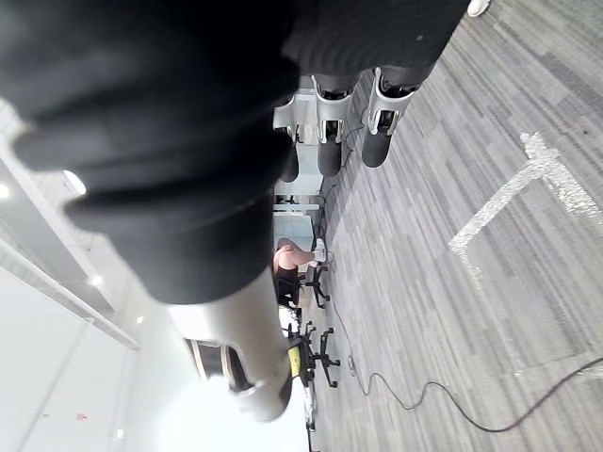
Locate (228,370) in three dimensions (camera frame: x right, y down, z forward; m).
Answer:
(-0.028, 0.059, 0.125)

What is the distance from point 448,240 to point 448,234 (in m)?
0.02

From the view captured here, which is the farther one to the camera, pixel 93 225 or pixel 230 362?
pixel 230 362

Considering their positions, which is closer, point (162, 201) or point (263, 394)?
point (162, 201)

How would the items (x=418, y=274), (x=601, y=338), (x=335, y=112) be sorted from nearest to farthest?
(x=335, y=112)
(x=601, y=338)
(x=418, y=274)

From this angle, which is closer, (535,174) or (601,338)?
(601,338)

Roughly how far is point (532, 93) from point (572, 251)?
45.6 cm

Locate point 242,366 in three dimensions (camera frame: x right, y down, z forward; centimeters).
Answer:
(-2.2, 5.7, 12.6)

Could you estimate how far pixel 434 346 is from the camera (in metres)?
1.27

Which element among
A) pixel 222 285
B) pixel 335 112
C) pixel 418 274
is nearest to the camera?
pixel 222 285

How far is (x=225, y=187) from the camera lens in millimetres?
61

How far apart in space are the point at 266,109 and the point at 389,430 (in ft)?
6.93

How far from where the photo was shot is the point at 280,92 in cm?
6.2

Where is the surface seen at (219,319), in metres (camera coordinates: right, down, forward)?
(-0.026, 0.030, 0.102)

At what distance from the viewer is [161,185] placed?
6.1cm

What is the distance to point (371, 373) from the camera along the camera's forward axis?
1.98 metres

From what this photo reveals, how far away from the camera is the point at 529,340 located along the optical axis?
0.82 meters

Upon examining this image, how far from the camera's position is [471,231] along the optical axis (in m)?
1.05

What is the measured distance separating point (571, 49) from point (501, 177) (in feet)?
1.17

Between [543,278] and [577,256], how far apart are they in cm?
11.1

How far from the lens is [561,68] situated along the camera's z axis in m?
0.72

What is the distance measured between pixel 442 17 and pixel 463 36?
4.490ft

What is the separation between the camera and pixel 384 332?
1.77 m
